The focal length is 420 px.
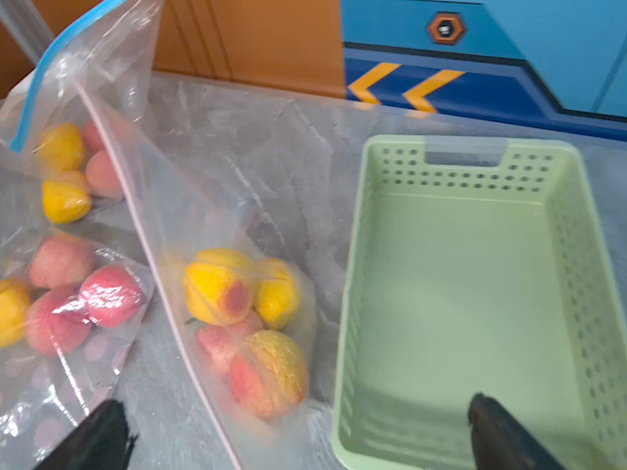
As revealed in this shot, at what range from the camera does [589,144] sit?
52.7 cm

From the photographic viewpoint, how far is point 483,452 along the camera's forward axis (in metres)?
0.10

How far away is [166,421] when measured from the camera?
42.1cm

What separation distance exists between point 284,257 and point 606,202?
0.36 meters

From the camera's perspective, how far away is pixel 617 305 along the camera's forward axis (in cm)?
33.9

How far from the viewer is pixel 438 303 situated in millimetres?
440

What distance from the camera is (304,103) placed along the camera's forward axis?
0.62m

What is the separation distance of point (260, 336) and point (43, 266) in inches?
10.99

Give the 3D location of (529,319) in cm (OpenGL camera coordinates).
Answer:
(20.6, -7.3, -42.2)

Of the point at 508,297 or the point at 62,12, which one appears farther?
the point at 62,12

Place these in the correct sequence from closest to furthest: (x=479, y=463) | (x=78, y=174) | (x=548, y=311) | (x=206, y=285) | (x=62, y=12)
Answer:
1. (x=479, y=463)
2. (x=206, y=285)
3. (x=548, y=311)
4. (x=78, y=174)
5. (x=62, y=12)

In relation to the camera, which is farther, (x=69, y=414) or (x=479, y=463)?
(x=69, y=414)

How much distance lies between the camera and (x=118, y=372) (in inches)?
17.67

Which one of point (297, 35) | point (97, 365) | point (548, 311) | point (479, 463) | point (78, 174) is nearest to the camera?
point (479, 463)

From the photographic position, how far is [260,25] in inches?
22.93

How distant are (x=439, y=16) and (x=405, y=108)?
14.7 cm

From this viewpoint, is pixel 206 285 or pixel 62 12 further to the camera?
pixel 62 12

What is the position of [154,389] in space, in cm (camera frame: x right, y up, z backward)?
(-16.2, -14.3, -43.8)

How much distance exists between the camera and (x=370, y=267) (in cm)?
47.2

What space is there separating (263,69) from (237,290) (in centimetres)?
40.2

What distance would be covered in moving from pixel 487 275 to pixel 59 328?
44.1 cm

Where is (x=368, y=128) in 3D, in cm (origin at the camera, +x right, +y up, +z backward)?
(7.7, 14.2, -57.9)
